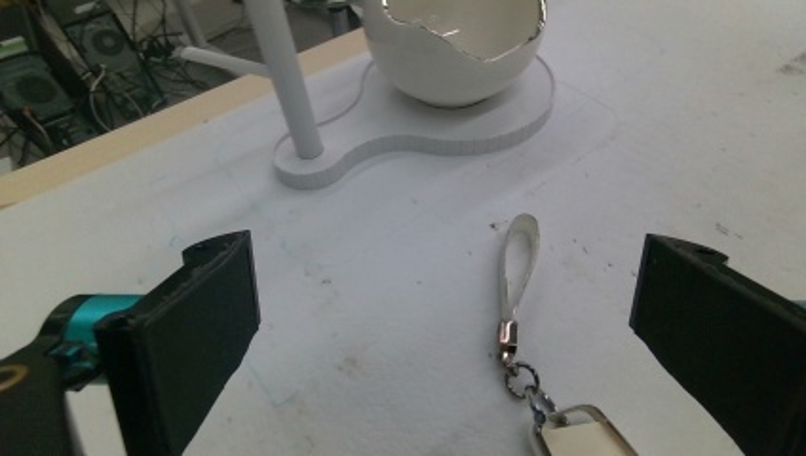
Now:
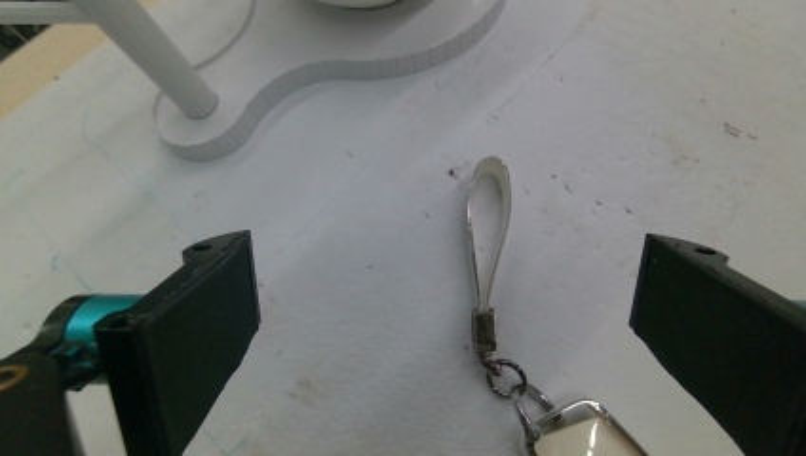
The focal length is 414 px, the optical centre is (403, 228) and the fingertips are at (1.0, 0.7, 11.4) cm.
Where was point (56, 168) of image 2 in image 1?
[190, 178]
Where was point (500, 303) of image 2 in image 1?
[522, 324]
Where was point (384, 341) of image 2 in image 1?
[422, 338]
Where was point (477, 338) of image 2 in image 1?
[500, 340]
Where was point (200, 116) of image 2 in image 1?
[308, 157]
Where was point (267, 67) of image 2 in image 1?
[364, 132]
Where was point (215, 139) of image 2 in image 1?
[317, 173]
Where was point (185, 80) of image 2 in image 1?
[308, 128]
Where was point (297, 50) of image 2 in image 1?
[388, 125]
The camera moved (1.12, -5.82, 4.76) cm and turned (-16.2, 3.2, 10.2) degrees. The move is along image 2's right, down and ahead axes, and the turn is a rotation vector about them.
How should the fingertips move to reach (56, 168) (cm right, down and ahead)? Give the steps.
Match in image 1: (190, 178)
Lens distortion: small
Without the rotation = (190, 178) rotated by (16.2, -3.2, -10.2) degrees = (127, 95)
Disparity in y = 95 - 168 = -73 px
Pixels from centre = 95 - 228 = -133 px
Depth = (focal length * move down - pixels from centre * move ahead) / disparity = (414 * (-5.82) - (-133) * 4.76) / (-73) = (-2409.48 - (-633.08)) / (-73) = -1776.4 / (-73) = 24.3 cm
Right of the camera ~ -20.6 cm
Down from the camera ~ -3.6 cm
Offset = (right, down, depth) - fingertips = (-20.6, -3.6, 24.3) - (1.0, 0.7, 11.4) = (-21.6, -4.3, 12.9) cm
Between the fingers? no
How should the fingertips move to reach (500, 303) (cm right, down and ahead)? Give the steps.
Match in image 1: (522, 324)
Lens distortion: small
Without the rotation = (522, 324) rotated by (16.2, -3.2, -10.2) degrees = (500, 186)
Disparity in y = 186 - 303 = -117 px
Pixels from centre = 186 - 228 = -42 px
Depth = (focal length * move down - pixels from centre * move ahead) / disparity = (414 * (-5.82) - (-42) * 4.76) / (-117) = (-2409.48 - (-199.92)) / (-117) = -2209.56 / (-117) = 18.9 cm
Right of the camera = (x - centre x) * depth / focal length = (500 - 403) * 18.9 / 414 = 4.4 cm
Down from the camera = (y - centre y) * depth / focal length = (303 - 228) * 18.9 / 414 = 3.4 cm
Offset = (right, down, depth) - fingertips = (4.4, 3.4, 18.9) - (1.0, 0.7, 11.4) = (3.4, 2.7, 7.5) cm
Between the fingers? no
